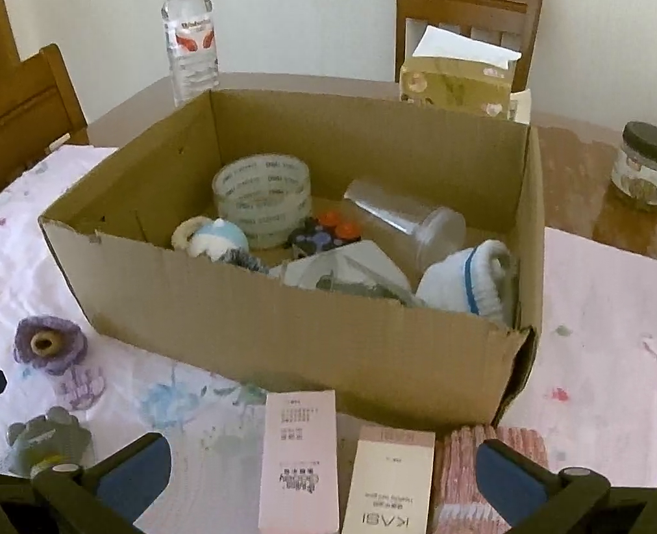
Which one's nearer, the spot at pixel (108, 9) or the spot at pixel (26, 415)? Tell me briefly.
Going with the spot at pixel (26, 415).
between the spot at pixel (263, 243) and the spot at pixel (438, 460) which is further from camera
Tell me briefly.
The spot at pixel (263, 243).
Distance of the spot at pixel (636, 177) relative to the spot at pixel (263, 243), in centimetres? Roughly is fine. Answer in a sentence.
I get 38 cm.
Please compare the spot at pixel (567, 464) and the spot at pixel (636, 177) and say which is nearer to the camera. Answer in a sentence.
The spot at pixel (567, 464) is the nearer one.
